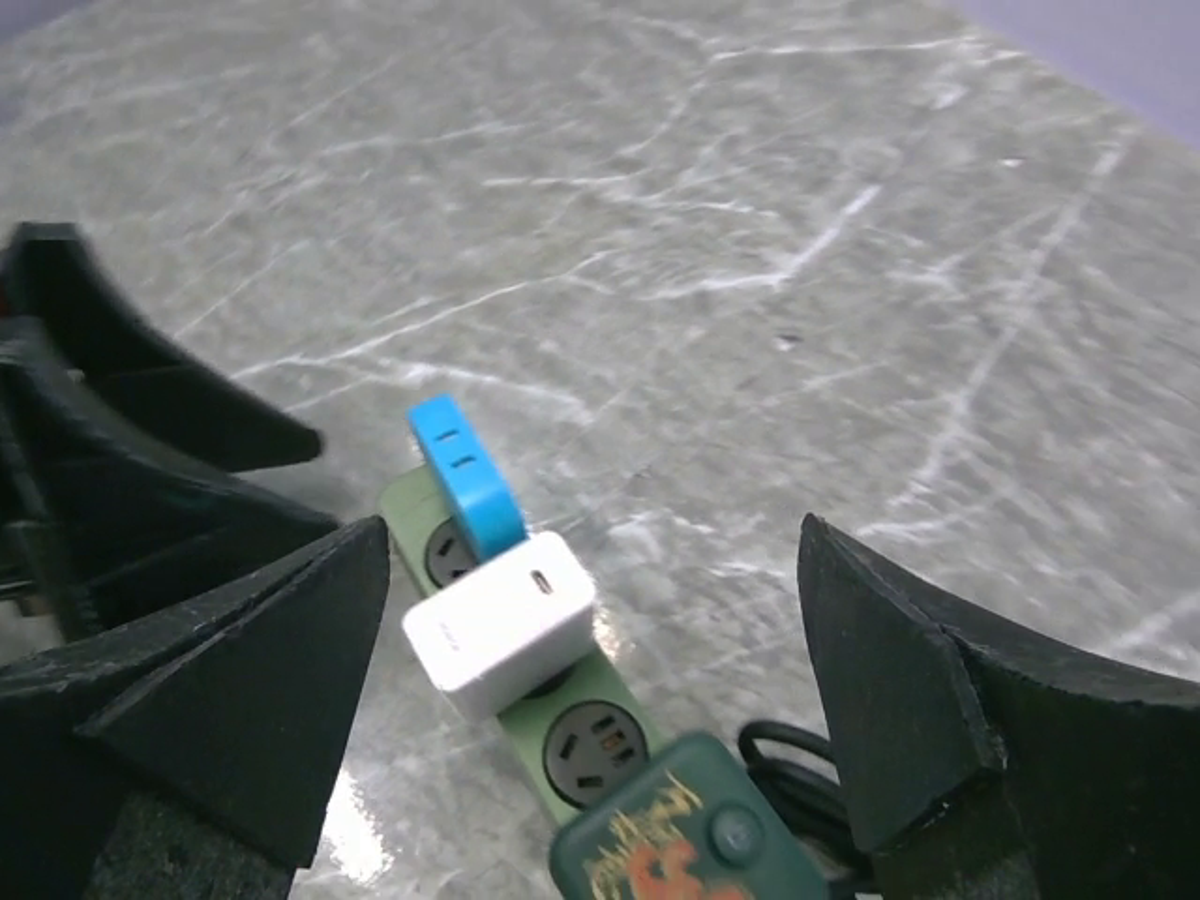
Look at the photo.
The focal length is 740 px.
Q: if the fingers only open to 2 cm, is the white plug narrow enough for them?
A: No
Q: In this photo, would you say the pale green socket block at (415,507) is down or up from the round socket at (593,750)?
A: Up
